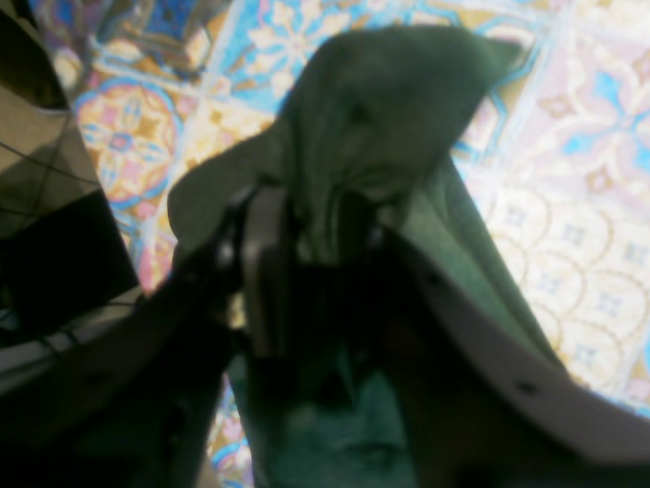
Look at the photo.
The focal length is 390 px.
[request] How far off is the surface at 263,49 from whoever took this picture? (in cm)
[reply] approx. 23.0 centimeters
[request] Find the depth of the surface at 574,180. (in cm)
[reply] approx. 20.4 centimeters
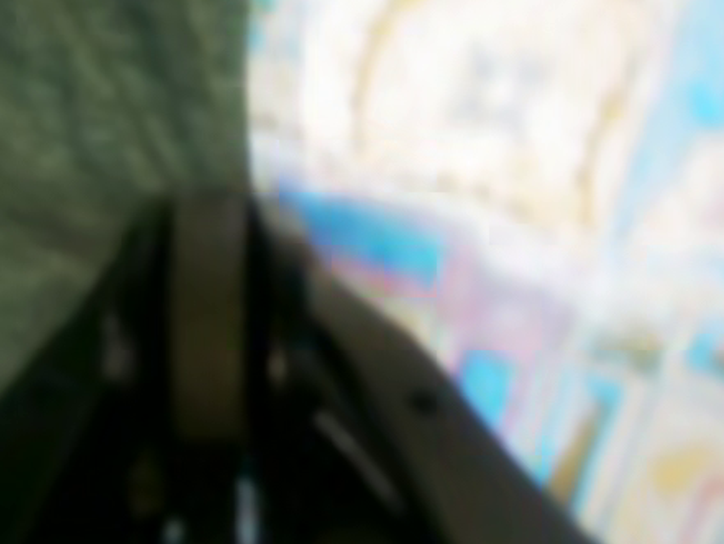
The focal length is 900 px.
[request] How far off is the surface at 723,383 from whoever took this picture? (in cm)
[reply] approx. 11.1 centimeters
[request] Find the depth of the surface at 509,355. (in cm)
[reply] approx. 11.4 centimeters
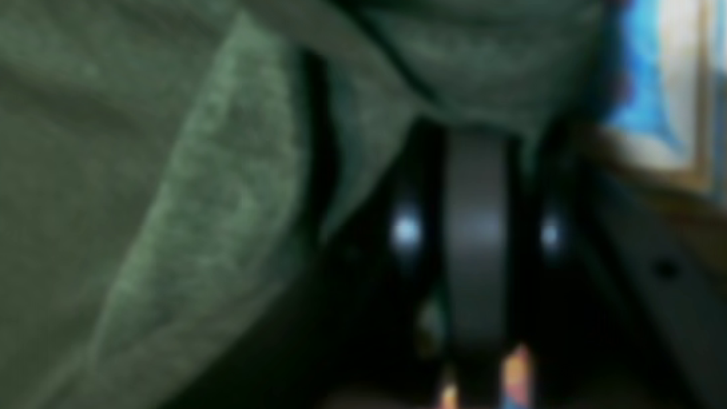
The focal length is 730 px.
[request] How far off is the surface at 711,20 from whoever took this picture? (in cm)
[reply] approx. 9.0 centimeters
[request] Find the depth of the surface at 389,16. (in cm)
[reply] approx. 11.0 centimeters
